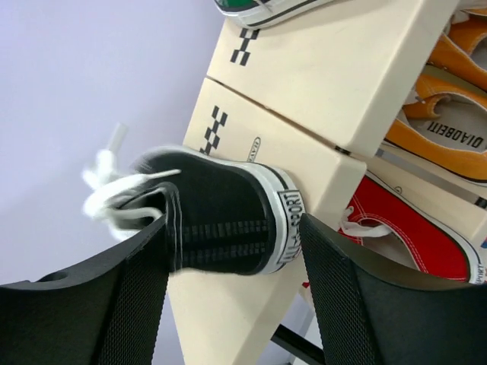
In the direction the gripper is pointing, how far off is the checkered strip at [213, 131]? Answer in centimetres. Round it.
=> Around 16 cm forward.
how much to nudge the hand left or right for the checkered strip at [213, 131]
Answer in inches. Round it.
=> Probably 1 in to the left.
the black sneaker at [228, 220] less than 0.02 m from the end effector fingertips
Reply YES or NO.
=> YES
